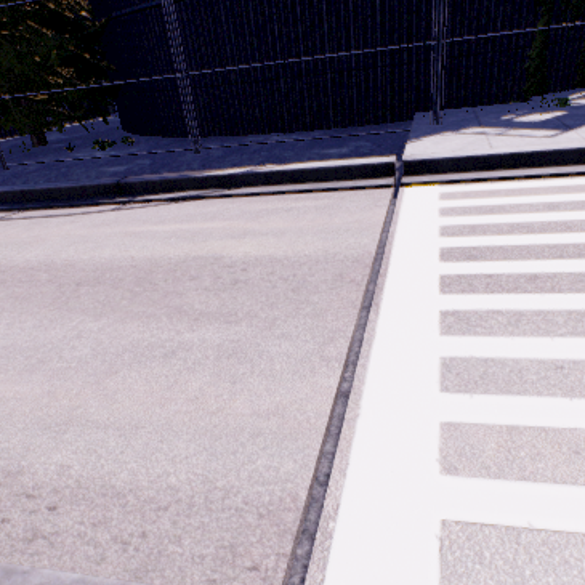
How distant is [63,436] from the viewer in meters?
3.01

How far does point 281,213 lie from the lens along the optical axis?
23.1ft

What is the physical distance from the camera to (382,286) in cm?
452

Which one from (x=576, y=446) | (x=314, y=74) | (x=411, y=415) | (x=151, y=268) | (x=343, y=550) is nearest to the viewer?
(x=343, y=550)

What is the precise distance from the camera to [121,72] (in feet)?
53.1

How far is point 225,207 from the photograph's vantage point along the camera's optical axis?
7.71 metres

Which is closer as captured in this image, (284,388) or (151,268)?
(284,388)

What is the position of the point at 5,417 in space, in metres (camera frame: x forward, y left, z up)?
(3.27, 1.88, -0.83)

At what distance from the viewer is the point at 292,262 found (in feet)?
17.5

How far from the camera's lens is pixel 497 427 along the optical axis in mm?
2652

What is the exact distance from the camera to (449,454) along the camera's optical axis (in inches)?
98.3

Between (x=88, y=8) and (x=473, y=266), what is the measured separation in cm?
1649

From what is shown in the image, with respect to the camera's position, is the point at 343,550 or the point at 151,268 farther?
the point at 151,268

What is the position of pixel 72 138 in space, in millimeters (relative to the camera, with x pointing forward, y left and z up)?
(18119, 7276, 4920)

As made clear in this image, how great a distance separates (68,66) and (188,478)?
1827 cm

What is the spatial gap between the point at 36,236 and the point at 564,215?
6.76 metres

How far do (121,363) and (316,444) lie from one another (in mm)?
1808

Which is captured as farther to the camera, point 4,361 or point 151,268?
point 151,268

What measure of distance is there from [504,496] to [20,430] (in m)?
2.83

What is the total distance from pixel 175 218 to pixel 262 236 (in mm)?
1805

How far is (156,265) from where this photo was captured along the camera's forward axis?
573cm

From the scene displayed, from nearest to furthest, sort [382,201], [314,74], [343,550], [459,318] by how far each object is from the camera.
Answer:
1. [343,550]
2. [459,318]
3. [382,201]
4. [314,74]

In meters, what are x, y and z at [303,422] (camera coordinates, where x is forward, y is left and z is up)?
(2.88, -0.06, -0.76)
